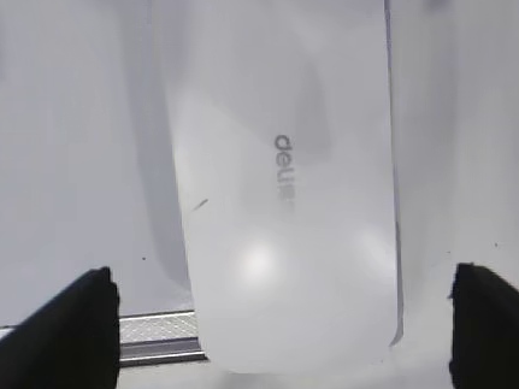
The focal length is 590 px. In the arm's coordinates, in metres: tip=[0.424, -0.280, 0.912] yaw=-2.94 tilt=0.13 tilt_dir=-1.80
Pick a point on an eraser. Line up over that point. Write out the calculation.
Eraser: at (277, 143)
Going straight down, the gripper lands at: (270, 212)
Error right in the image ~ 0.002 m
Error up in the image ~ 0.020 m
Image right, in the arm's axes = (cos(yaw), sin(yaw)) = (cos(-2.94), sin(-2.94)) = (-0.980, -0.200)
Image up, in the arm's axes = (-sin(yaw), cos(yaw)) = (0.200, -0.980)
Move = error right * image right + error up * image up = 0.002 * (-0.980, -0.200) + 0.020 * (0.200, -0.980) = (0.002, -0.020) m
New position = tip + move = (0.424, -0.280) + (0.002, -0.020) = (0.426, -0.300) m
Distance to move = sqrt(0.002**2 + (-0.020)**2) = 0.02010 m
Lined up already (within 0.02 m)? 0.02010 >= 0.02, so no
